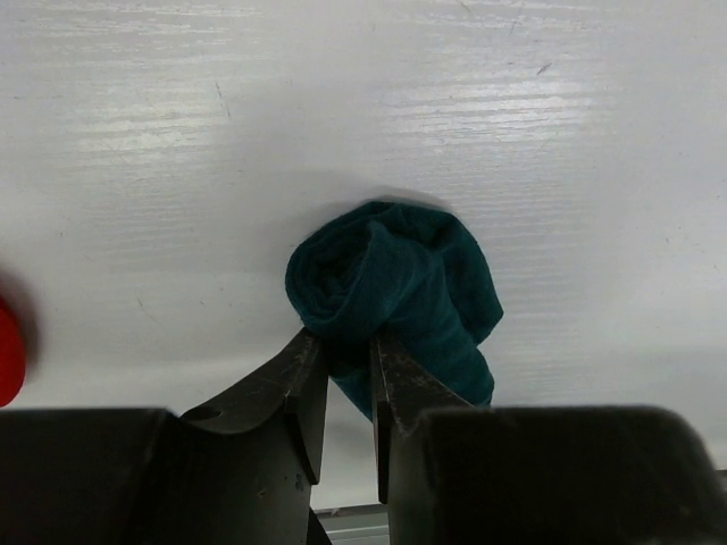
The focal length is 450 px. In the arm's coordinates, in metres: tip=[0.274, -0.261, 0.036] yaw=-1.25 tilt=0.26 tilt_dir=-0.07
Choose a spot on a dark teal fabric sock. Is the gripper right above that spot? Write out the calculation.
Dark teal fabric sock: at (400, 267)
Where the gripper would land: (349, 327)
Offset right in the image: about 0.017 m
Offset up in the image: about 0.021 m
Image right, in the arm's axes = (cos(yaw), sin(yaw)) = (cos(-1.25), sin(-1.25)) = (0.315, -0.949)
Image up, in the arm's axes = (-sin(yaw), cos(yaw)) = (0.949, 0.315)
Move = offset right * image right + offset up * image up = 0.017 * (0.315, -0.949) + 0.021 * (0.949, 0.315) = (0.025, -0.010) m
Goal = tip + move = (0.274, -0.261) + (0.025, -0.010) = (0.299, -0.271) m
Length of the move = sqrt(0.025^2 + (-0.010)^2) = 0.027 m
Lined up (within 0.02 m)? 0.027 >= 0.02, so no
